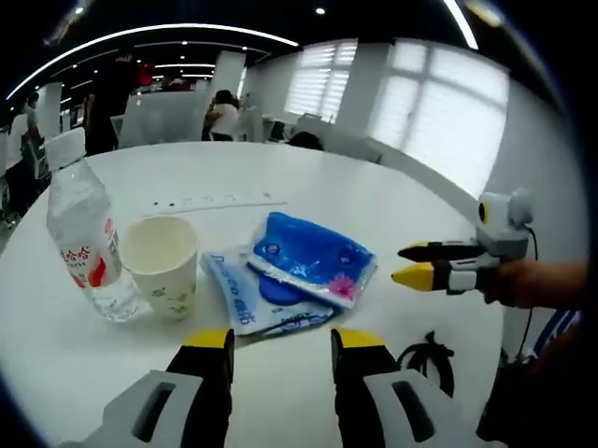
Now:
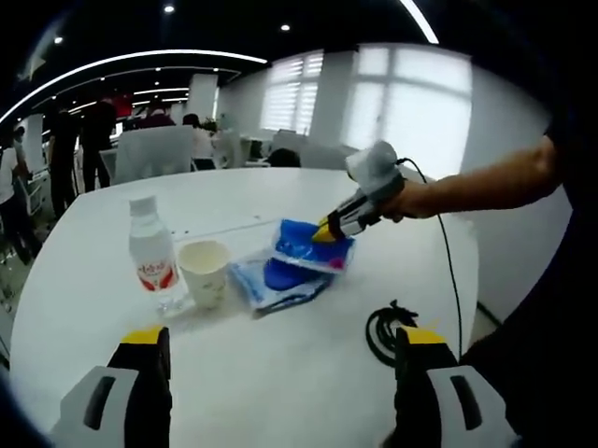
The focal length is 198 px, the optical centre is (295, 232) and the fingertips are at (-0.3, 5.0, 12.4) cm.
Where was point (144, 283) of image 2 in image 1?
[72, 276]
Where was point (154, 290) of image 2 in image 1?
[85, 288]
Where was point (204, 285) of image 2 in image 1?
[154, 289]
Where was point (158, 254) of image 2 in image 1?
[81, 235]
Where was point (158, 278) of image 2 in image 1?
[84, 271]
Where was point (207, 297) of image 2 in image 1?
[163, 306]
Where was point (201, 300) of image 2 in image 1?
[158, 307]
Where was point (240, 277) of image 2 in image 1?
[222, 279]
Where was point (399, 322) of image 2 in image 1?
[432, 362]
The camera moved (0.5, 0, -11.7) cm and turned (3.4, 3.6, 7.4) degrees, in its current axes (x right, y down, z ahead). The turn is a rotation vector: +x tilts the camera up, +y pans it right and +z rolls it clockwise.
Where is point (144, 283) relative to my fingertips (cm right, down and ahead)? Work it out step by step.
Match in image 1: (72, 276)
Lens distortion: too large to triangulate
Depth ≈ 19.0 cm
Right of the camera ≈ -19.1 cm
Down from the camera ≈ 6.4 cm
From the fingertips = (right, down, depth) − fingertips = (-19.1, 6.4, 19.0) − (-0.3, 5.0, 12.4) = (-18.8, 1.4, 6.6) cm
Between the fingers? no
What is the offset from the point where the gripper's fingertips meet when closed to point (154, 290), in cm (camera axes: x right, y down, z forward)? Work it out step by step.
Match in image 1: (85, 288)
Lens distortion: too large to triangulate
Depth ≈ 19.8 cm
Right of the camera ≈ -18.0 cm
Down from the camera ≈ 7.4 cm
From the fingertips = (right, down, depth) − fingertips = (-18.0, 7.4, 19.8) − (-0.3, 5.0, 12.4) = (-17.7, 2.4, 7.4) cm
Between the fingers? no
